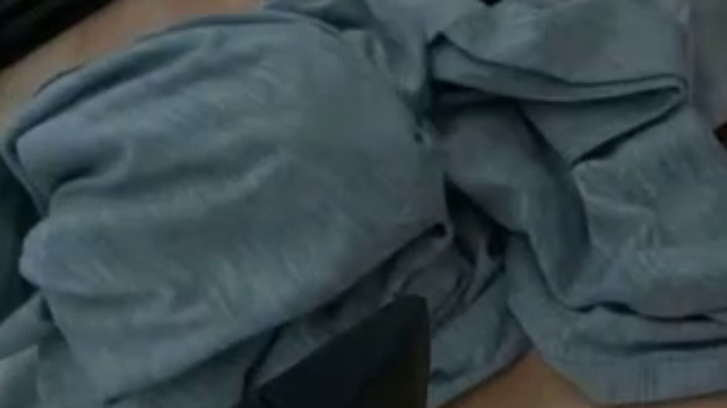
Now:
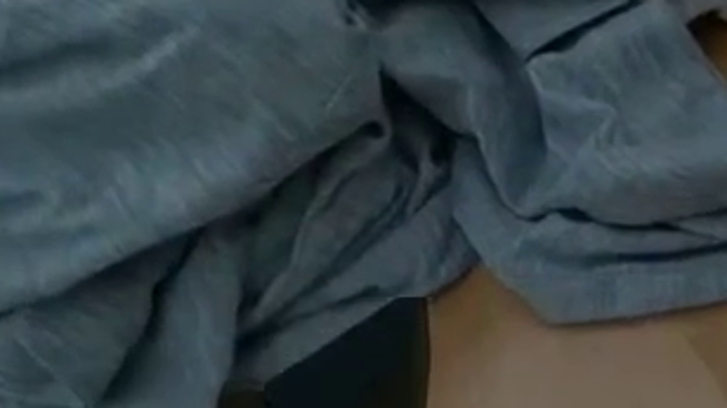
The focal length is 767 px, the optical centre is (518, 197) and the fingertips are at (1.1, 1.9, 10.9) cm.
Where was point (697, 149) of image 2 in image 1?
[726, 251]
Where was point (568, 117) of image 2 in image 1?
[611, 220]
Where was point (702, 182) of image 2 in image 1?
out of view
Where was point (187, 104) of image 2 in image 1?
[282, 215]
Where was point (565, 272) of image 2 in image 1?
[610, 359]
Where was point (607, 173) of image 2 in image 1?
[646, 272]
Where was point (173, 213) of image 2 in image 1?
[268, 309]
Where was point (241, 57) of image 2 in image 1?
[329, 175]
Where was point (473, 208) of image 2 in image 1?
[525, 298]
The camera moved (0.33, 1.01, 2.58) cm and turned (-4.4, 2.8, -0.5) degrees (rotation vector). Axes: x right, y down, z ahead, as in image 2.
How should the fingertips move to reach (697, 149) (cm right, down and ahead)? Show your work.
In image 1: (726, 251)
Lens distortion: small
Without the rotation = (726, 251) rotated by (4.4, -2.8, 0.5) degrees = (686, 193)
Parallax in y = 193 − 149 = 44 px
Pixels from centre = 193 − 197 = -4 px
Depth = (focal length × move down − pixels from centre × move ahead) / parallax = (767 × 1.01 − (-4) × 2.58) / 44 = (774.67 − (-10.32)) / 44 = 784.99 / 44 = 17.8 cm
Right of the camera = (x − centre x) × depth / focal length = (697 − 518) × 17.8 / 767 = 4.2 cm
Down from the camera = (y − centre y) × depth / focal length = (149 − 197) × 17.8 / 767 = -1.1 cm
From the fingertips = (right, down, depth) − fingertips = (4.2, -1.1, 17.8) − (1.1, 1.9, 10.9) = (3.1, -3.0, 6.9) cm
Between the fingers? no
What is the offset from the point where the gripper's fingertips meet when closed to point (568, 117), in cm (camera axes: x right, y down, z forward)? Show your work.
In image 1: (611, 220)
Lens distortion: small
Without the rotation = (611, 220) rotated by (4.4, -2.8, 0.5) degrees = (573, 162)
Parallax in y = 162 − 117 = 45 px
Pixels from centre = 162 − 197 = -35 px
Depth = (focal length × move down − pixels from centre × move ahead) / parallax = (767 × 1.01 − (-35) × 2.58) / 45 = (774.67 − (-90.3)) / 45 = 864.97 / 45 = 19.2 cm
Right of the camera = (x − centre x) × depth / focal length = (568 − 518) × 19.2 / 767 = 1.3 cm
Down from the camera = (y − centre y) × depth / focal length = (117 − 197) × 19.2 / 767 = -2.0 cm
From the fingertips = (right, down, depth) − fingertips = (1.3, -2.0, 19.2) − (1.1, 1.9, 10.9) = (0.2, -3.9, 8.3) cm
Between the fingers? no
